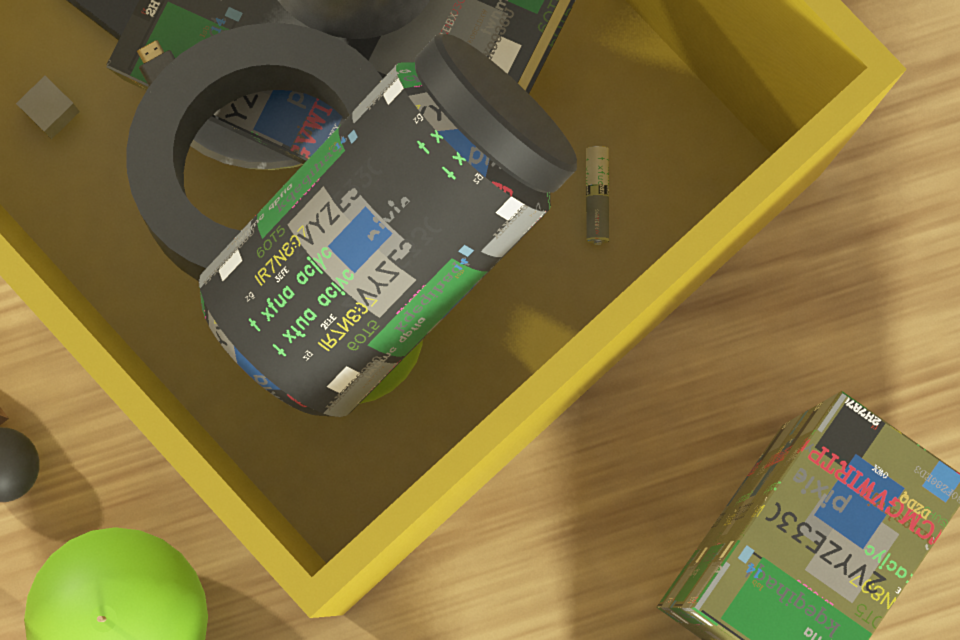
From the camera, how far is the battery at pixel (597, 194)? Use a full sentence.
Measured from the camera, the battery at pixel (597, 194) is 107.8cm away.
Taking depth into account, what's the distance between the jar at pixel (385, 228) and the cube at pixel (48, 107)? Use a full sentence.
Between the jar at pixel (385, 228) and the cube at pixel (48, 107), the distance is 27.6cm.
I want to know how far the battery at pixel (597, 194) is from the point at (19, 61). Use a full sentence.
In the real scene, the battery at pixel (597, 194) and the point at (19, 61) are separated by 27.7cm, point to point.
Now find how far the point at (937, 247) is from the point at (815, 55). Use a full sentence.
The point at (815, 55) and the point at (937, 247) sit about 20.2cm from each other.
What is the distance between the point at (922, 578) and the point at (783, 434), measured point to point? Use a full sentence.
The direct distance between the point at (922, 578) and the point at (783, 434) works out to 10.3cm.
